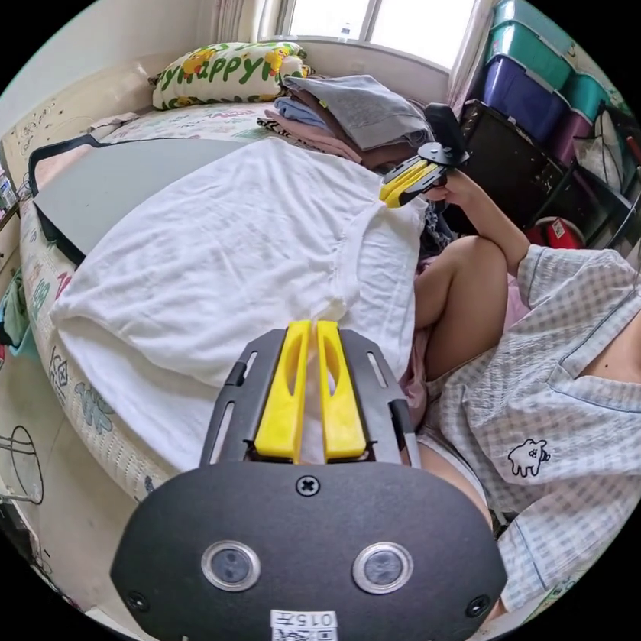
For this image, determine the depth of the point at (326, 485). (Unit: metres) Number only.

0.045

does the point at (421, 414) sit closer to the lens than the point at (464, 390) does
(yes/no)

no

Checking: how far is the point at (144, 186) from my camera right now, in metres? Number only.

0.284

